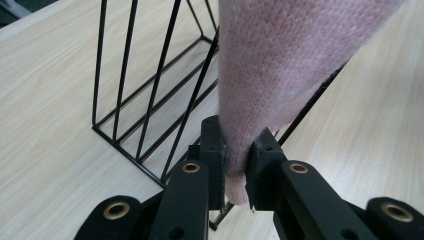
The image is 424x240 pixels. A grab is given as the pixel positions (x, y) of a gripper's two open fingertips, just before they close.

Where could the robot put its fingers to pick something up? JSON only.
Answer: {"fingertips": [[144, 140], [230, 60]]}

